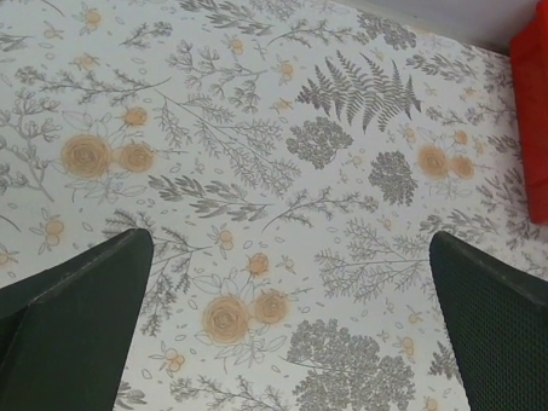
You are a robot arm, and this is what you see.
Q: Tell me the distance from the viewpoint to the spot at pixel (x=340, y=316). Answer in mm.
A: 441 millimeters or so.
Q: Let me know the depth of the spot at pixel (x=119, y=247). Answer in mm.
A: I'd estimate 127 millimeters.
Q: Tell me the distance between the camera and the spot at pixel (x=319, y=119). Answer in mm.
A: Around 491 millimeters.
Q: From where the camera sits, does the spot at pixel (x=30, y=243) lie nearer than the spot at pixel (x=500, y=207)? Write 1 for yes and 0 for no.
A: 1
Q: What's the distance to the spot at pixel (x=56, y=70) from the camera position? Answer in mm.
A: Close to 417 millimeters.
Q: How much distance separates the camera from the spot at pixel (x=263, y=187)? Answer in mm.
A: Looks like 450 millimeters.
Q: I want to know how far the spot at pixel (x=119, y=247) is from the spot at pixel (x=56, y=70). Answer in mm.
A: Somewhere around 351 millimeters.
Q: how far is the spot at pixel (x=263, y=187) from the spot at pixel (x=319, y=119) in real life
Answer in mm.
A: It's about 102 millimeters.
